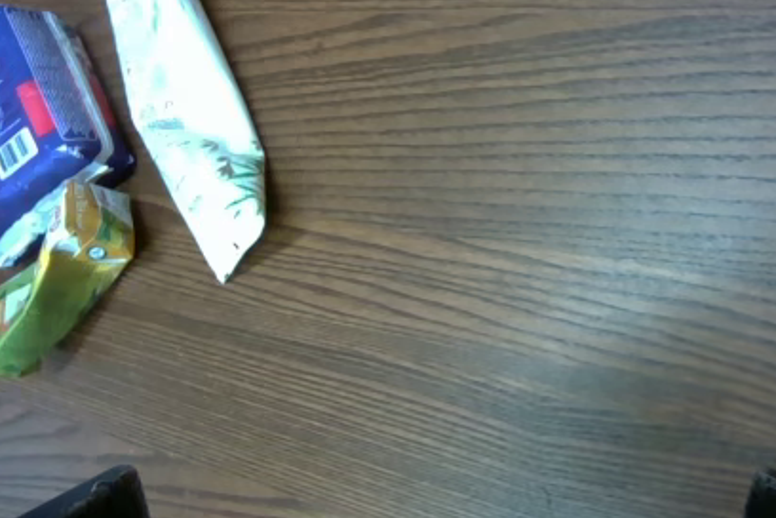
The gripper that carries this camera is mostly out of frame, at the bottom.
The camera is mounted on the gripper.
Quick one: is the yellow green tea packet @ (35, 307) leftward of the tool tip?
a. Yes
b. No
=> a
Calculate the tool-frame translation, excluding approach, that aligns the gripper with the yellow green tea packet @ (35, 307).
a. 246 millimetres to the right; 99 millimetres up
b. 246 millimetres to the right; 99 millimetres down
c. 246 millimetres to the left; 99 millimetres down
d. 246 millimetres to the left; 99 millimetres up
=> c
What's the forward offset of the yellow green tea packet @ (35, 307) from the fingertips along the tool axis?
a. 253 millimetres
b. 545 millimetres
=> a
